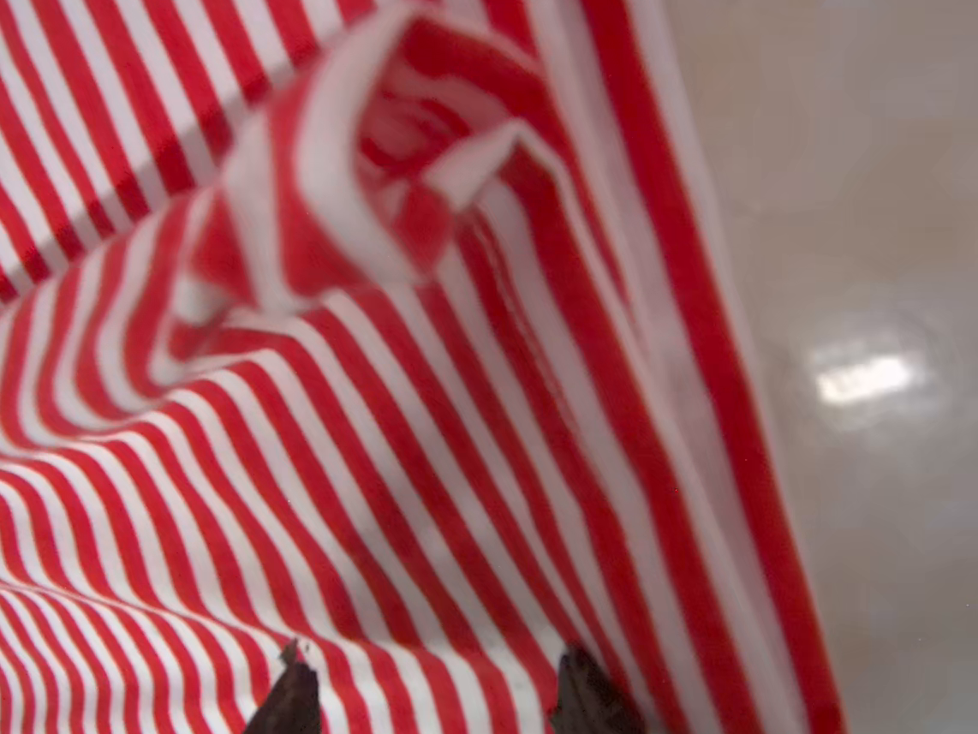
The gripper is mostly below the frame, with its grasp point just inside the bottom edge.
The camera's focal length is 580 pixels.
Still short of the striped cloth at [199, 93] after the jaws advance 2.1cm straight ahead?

Yes

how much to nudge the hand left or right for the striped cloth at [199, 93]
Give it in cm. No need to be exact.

3 left

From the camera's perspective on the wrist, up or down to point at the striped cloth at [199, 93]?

up

